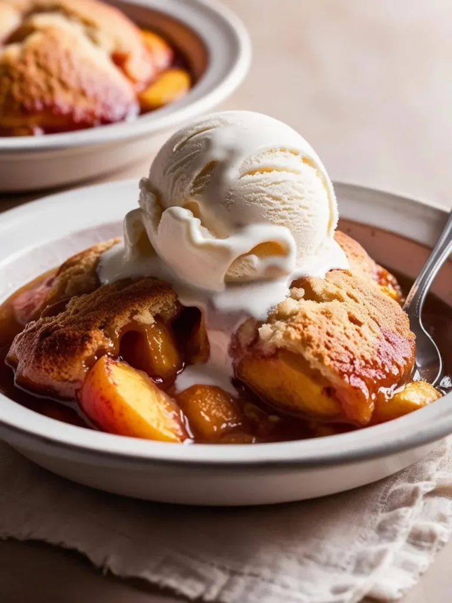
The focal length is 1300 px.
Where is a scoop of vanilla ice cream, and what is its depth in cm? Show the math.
Location: (241, 201)
Opposite edges: (141, 181), (336, 221)
Apparent size = √((336 - 141)² + (221 - 181)²) = 199 px
Actual size ≈ 6.0 cm
Distance = focal length · actual size / apparent size = 1300 · 6.0 / 199 = 39.2 cm
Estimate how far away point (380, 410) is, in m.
0.38
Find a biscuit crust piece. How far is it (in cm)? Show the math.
Location: (330, 343)
Opposite edges: (247, 383), (401, 308)
Apparent size = √((401 - 247)² + (383 - 308)²) = 171 px
Actual size ≈ 5.1 cm
Distance = focal length · actual size / apparent size = 1300 · 5.1 / 171 = 38.8 cm
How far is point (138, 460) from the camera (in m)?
0.33
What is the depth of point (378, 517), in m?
0.36
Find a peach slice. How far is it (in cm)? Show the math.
Location: (130, 403)
Opposite edges: (86, 378), (186, 436)
Apparent size = √((186 - 86)² + (436 - 378)²) = 116 px
Actual size ≈ 3.3 cm
Distance = focal length · actual size / apparent size = 1300 · 3.3 / 116 = 37.0 cm
